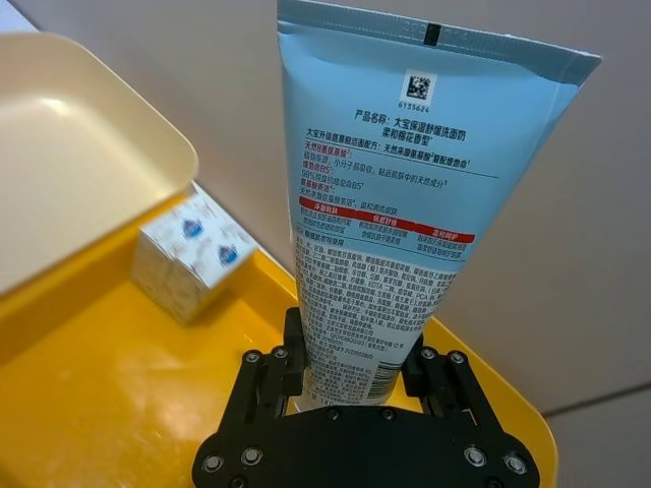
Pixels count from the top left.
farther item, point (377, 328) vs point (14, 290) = point (14, 290)
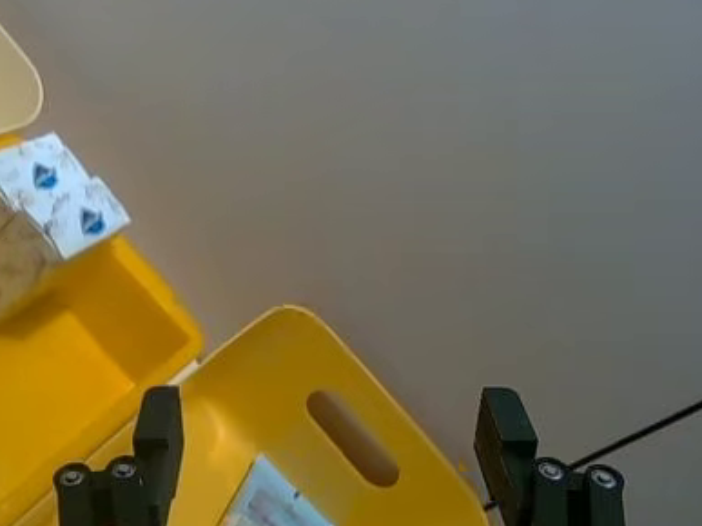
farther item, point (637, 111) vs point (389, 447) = point (389, 447)
